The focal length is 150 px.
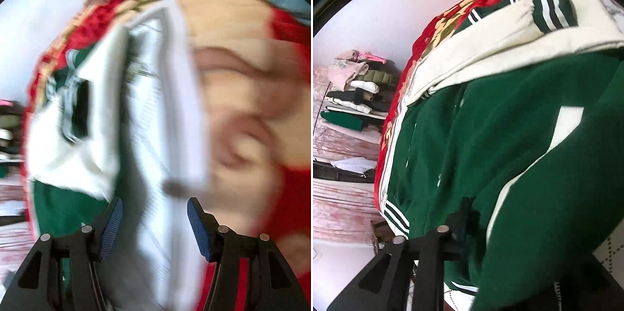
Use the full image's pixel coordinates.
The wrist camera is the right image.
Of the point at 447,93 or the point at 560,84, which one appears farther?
the point at 447,93

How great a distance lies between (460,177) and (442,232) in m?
0.100

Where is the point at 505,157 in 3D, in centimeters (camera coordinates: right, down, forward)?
(3.5, 0.2, 13.5)

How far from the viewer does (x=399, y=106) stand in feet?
1.928

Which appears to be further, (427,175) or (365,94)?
(365,94)

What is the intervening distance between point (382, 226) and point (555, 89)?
6.908ft

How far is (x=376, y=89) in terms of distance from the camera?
113.6cm

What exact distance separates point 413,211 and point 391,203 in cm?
14.5

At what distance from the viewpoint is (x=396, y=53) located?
3.822 feet

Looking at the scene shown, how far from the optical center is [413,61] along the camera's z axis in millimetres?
686

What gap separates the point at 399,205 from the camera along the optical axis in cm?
30.0

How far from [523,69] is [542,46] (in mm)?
45

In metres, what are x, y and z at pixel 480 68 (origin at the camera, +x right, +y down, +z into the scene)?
(0.016, -0.136, 0.201)

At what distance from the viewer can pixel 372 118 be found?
128.2 centimetres

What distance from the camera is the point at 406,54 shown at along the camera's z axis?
1.194 meters

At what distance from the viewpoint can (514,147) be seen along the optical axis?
0.131m

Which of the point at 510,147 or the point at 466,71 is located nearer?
the point at 510,147

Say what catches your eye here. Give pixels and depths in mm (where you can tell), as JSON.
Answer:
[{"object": "jacket", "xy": [505, 148], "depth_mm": 137}, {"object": "plain pale wall", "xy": [369, 25]}, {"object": "red blanket", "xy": [424, 40]}]
